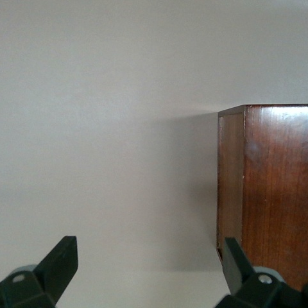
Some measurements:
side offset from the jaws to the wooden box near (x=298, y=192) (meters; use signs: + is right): 0.223
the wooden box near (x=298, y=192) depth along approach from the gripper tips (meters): 0.233
